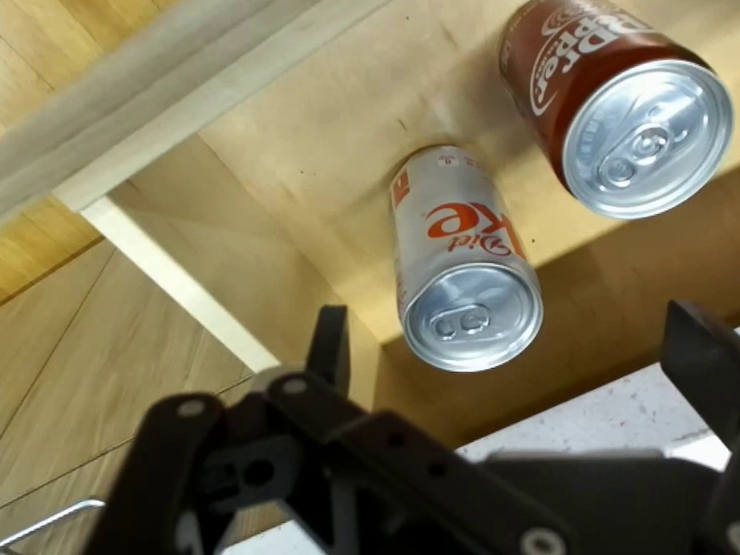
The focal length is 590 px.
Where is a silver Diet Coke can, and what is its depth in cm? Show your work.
Location: (471, 309)
Endpoints: (397, 274), (519, 241)
Size in the image = sqrt((519 - 397)**2 + (274 - 241)**2) = 126 px
Real size ~ 4.7 cm
Distance = focal length * real size / size in the image = 590 * 4.7 / 126 = 22.0 cm
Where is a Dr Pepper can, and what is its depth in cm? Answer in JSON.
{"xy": [620, 99], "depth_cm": 17.8}
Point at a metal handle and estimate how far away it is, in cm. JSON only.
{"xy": [47, 521], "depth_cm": 42.2}
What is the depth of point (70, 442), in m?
0.521
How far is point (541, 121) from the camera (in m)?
0.205
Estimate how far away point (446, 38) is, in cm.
26.1
